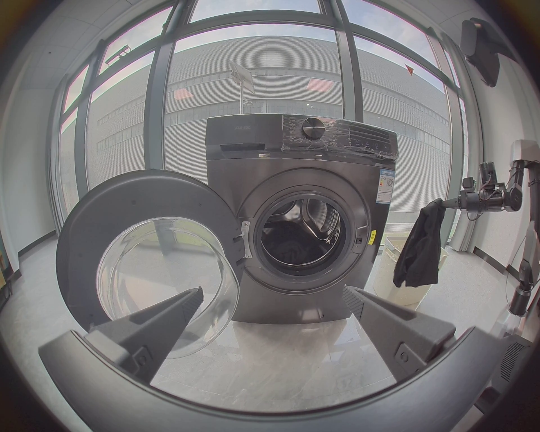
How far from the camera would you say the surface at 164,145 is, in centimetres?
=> About 97.1 cm.
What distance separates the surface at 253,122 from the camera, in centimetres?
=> About 35.3 cm.
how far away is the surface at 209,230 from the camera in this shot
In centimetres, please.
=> About 32.6 cm.
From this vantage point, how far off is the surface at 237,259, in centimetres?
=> About 41.1 cm.
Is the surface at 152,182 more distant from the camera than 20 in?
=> No.
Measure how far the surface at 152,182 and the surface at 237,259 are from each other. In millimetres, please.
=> About 297 mm.
